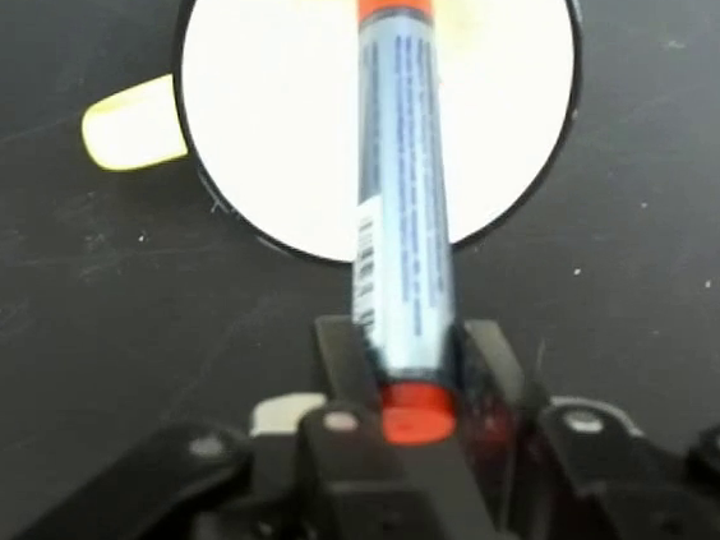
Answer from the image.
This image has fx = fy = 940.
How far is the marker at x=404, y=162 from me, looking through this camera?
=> That's 18.5 centimeters.
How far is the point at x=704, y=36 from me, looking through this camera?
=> That's 31.6 centimeters.
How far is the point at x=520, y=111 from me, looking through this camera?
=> That's 23.5 centimeters.
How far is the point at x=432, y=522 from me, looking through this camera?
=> That's 9.9 centimeters.
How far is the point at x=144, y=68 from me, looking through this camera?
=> That's 30.4 centimeters.
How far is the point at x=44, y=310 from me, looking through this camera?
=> That's 33.1 centimeters.
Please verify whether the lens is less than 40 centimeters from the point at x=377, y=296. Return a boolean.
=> True
